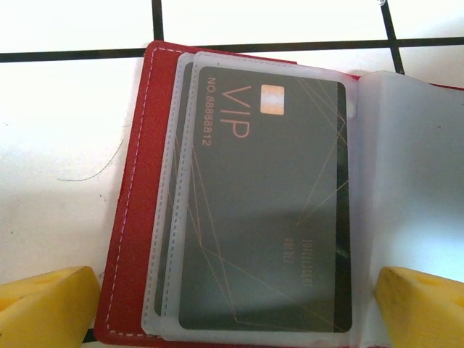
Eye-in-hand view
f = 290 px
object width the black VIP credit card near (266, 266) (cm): 5.3
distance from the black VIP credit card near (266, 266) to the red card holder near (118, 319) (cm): 4.7
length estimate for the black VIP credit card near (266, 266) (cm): 8.5
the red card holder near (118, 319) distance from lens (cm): 8.5
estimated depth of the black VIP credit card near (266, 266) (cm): 8.8
